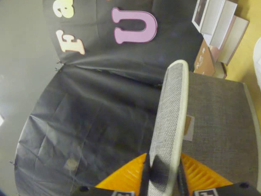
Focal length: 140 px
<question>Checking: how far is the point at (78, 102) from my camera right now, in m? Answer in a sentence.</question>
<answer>From where the picture was taken, the point at (78, 102) is about 1.146 m away.</answer>
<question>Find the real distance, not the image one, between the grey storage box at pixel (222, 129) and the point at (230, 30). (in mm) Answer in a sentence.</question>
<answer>The actual distance between the grey storage box at pixel (222, 129) and the point at (230, 30) is close to 304 mm.</answer>
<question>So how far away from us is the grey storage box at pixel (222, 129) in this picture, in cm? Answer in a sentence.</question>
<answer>The estimated depth of the grey storage box at pixel (222, 129) from the camera is 15.9 cm.</answer>
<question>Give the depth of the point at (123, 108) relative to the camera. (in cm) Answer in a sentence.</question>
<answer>The point at (123, 108) is at a depth of 105.0 cm.</answer>
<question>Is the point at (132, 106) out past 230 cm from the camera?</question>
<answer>no</answer>
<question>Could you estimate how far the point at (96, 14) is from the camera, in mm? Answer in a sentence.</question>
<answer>The distance from the camera to the point at (96, 14) is 880 mm.</answer>
